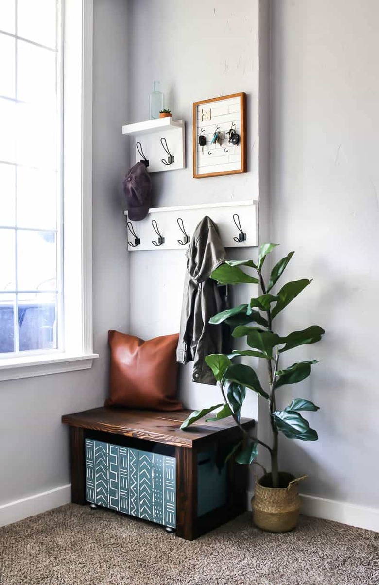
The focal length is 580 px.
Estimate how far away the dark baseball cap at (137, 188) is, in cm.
320.5
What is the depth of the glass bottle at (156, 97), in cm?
320.1
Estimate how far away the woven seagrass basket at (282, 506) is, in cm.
264.3
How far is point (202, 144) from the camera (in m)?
3.043
